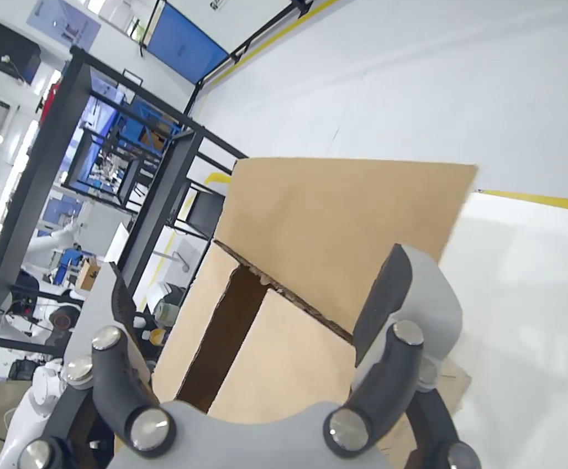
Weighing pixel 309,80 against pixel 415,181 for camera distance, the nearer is pixel 415,181.
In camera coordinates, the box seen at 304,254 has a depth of 8.9 in.
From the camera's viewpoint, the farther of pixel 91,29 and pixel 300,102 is pixel 91,29.
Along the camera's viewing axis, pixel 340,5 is 79.4 in out.
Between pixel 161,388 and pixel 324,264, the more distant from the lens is pixel 161,388.
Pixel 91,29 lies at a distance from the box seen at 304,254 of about 156.0 in.
